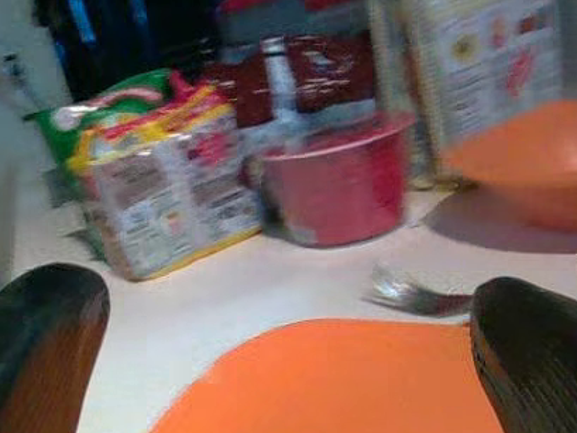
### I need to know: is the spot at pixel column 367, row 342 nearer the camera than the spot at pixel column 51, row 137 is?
Yes.

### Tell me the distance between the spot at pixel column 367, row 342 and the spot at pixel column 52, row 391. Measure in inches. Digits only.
8.9

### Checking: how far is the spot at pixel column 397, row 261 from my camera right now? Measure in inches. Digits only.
15.9

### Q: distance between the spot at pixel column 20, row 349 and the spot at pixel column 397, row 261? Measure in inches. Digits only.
14.0

